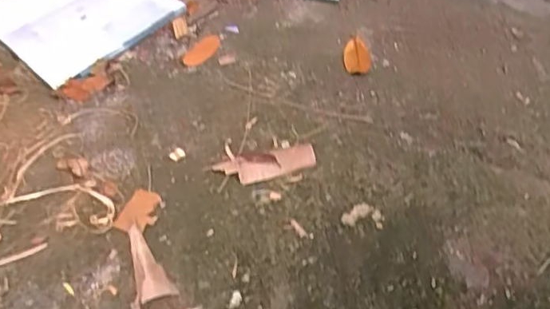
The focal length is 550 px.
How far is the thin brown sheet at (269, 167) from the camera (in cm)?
119.0
